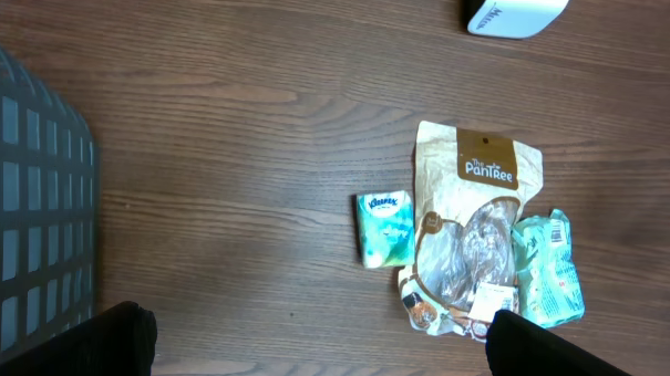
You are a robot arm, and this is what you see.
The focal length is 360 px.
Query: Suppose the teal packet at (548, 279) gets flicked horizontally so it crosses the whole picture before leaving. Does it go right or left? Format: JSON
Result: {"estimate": "left"}
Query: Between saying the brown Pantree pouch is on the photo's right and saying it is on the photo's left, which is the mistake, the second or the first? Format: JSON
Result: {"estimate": "the second"}
